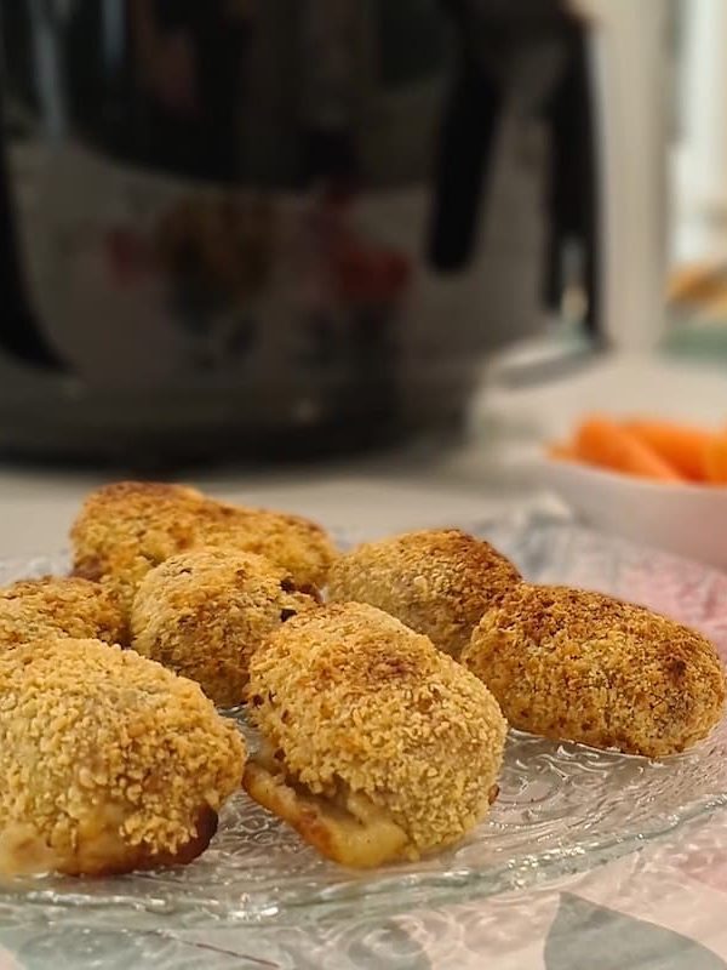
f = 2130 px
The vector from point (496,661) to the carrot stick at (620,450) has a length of 24 centimetres.
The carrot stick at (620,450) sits 75 centimetres from the camera.
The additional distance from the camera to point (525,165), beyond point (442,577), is 26 centimetres.
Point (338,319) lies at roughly 77 centimetres from the camera.
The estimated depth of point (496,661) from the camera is 52 centimetres.
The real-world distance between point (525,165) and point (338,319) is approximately 10 centimetres.
